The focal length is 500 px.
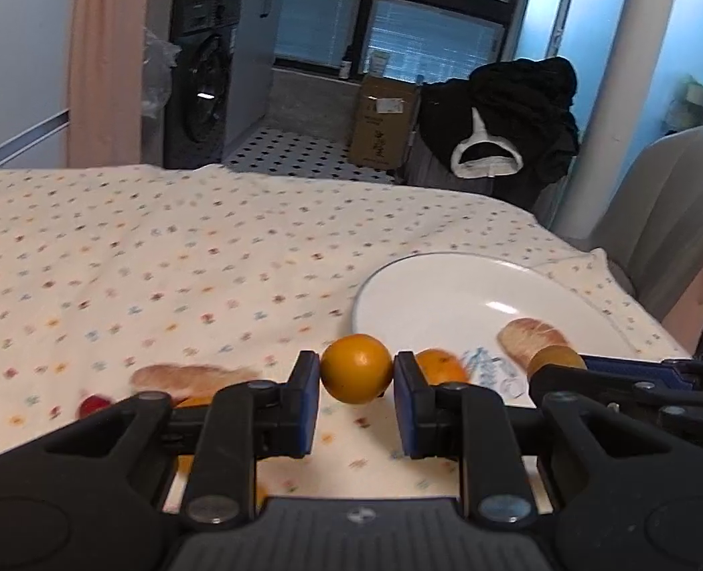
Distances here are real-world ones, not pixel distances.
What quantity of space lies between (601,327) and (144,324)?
1.077 ft

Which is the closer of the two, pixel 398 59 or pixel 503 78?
pixel 503 78

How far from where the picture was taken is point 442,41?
253.3 cm

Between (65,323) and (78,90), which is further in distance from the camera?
(78,90)

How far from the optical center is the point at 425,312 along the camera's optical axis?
0.357 meters

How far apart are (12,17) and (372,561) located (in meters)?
1.071

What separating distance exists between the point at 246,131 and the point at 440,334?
7.843ft

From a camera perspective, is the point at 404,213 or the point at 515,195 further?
the point at 515,195

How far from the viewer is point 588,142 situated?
3.984 ft

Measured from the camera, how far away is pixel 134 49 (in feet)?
3.574

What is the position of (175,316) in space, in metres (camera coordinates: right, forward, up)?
(-0.117, 0.319, -0.022)

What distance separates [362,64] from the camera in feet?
8.560

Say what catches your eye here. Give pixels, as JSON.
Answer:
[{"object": "red fruit", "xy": [92, 406]}]

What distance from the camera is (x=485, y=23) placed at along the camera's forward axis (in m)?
2.409

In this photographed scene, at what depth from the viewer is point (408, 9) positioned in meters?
2.445

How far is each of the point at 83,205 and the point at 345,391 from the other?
38.2 cm

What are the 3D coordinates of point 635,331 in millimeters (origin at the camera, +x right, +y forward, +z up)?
(263, 411, -47)

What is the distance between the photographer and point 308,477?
0.246 meters
